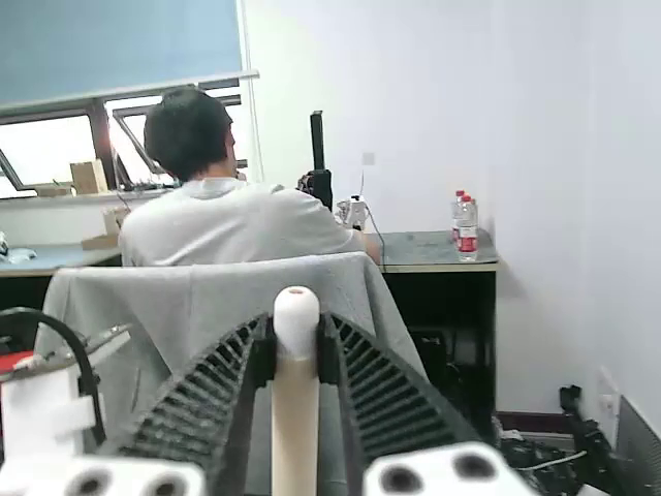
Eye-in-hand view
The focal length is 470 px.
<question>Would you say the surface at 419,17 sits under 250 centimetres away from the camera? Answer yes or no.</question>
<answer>yes</answer>
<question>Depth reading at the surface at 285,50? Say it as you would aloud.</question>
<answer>one hundred ninety-seven centimetres</answer>
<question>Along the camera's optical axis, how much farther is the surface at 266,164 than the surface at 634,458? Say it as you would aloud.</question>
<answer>eighty-seven centimetres</answer>
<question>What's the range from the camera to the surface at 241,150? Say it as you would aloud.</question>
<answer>two hundred sixteen centimetres</answer>
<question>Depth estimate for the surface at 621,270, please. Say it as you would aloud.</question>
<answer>one hundred thirty-one centimetres</answer>
